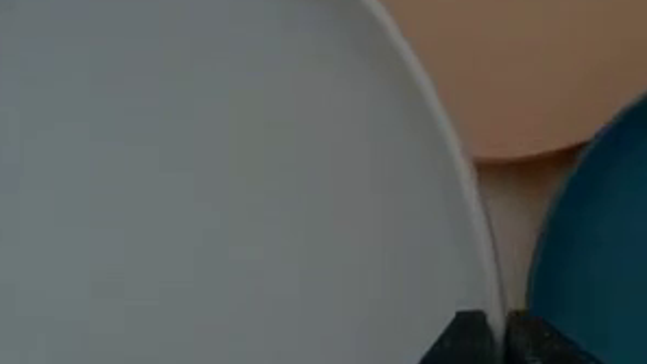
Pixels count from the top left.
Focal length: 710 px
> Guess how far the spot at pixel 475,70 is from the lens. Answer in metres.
Maybe 0.266 m.
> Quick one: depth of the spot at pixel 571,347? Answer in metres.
0.086 m from the camera.
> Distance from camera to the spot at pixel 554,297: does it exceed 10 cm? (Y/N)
Y
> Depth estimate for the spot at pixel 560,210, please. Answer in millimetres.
Somewhere near 221 mm.
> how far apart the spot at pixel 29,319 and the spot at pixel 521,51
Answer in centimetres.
~19.4 cm
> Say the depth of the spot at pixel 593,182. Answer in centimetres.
Maybe 22.7 cm.
